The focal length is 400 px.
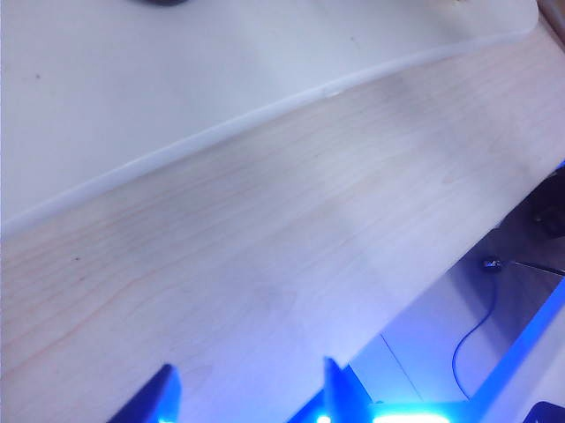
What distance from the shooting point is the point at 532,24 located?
375 millimetres

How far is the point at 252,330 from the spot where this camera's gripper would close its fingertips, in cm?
14.7

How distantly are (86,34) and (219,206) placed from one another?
11.4cm

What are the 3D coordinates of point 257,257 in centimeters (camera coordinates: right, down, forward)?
(-2.1, 2.9, 25.3)

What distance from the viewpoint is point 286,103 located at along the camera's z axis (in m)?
0.228

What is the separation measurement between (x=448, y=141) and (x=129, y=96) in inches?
10.97

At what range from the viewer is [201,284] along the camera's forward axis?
0.234 m

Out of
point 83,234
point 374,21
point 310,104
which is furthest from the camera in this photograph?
point 374,21

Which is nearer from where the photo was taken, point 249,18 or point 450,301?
point 249,18

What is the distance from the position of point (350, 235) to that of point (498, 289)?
50.62 inches

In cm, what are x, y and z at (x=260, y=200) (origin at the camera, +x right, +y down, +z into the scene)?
(-1.9, -0.8, 26.6)

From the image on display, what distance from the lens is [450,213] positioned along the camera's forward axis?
1.101ft

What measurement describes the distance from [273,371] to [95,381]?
0.094 meters

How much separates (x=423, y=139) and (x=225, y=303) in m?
0.224

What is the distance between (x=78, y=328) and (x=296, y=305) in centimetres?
12.2

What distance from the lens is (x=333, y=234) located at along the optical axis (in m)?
0.282

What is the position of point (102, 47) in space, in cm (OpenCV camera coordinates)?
(-8.9, -7.9, 19.1)

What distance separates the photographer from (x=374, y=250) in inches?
11.50

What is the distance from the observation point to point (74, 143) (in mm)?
173

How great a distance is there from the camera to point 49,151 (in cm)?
16.8

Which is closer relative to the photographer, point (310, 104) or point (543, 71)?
point (310, 104)

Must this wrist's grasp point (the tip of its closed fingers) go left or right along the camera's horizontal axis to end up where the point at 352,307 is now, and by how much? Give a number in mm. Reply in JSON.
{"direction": "right", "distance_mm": 52}

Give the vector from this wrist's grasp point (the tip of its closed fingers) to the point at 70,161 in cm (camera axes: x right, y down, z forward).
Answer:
(-8.4, -5.9, 7.5)

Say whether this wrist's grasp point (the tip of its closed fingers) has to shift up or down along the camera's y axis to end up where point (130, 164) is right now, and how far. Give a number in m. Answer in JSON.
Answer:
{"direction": "up", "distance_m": 0.060}

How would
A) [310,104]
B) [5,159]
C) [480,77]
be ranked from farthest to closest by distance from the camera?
[480,77]
[310,104]
[5,159]

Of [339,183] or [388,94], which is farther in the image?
[388,94]

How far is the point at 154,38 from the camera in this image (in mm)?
204
